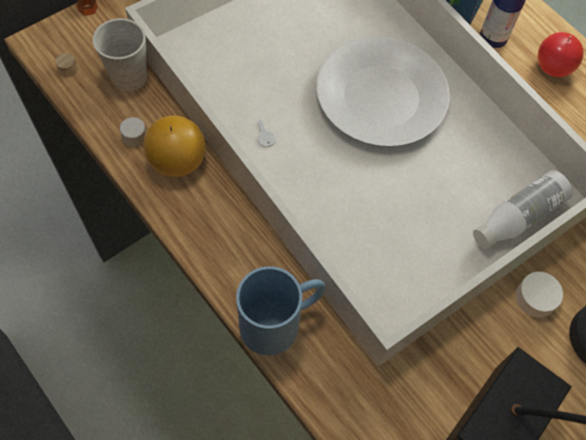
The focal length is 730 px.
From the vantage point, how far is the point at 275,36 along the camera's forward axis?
112.1 centimetres

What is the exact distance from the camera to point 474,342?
91.7 cm

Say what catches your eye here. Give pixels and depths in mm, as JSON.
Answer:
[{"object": "bottle", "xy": [524, 209], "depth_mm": 949}, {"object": "cup", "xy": [122, 44], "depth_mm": 1053}, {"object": "nut", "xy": [89, 9], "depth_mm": 1118}]

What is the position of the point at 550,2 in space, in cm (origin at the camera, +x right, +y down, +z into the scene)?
(84.6, -71.4, 236.3)

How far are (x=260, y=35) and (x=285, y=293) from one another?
17.25 inches

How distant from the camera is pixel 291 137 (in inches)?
40.97

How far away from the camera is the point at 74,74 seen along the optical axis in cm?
107.7

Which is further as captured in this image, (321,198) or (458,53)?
(458,53)

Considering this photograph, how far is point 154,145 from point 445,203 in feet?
1.30

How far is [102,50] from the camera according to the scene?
3.377 ft

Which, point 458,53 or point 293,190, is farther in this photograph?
point 458,53

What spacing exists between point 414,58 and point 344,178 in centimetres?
23.2

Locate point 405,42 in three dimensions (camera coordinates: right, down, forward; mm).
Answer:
(169, -268, 1099)

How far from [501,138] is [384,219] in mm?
225

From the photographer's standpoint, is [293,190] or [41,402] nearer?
[293,190]

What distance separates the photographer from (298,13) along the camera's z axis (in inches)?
45.01

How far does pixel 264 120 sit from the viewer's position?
1052 mm

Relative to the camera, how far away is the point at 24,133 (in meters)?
2.07
